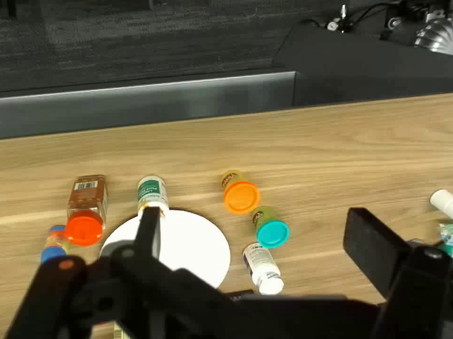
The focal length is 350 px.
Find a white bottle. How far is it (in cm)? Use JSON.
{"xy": [259, 262], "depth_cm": 56.5}
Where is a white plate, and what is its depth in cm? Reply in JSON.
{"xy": [194, 246], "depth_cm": 58.7}
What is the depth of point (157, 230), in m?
0.133
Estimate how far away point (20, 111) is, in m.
1.195
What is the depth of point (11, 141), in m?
0.462
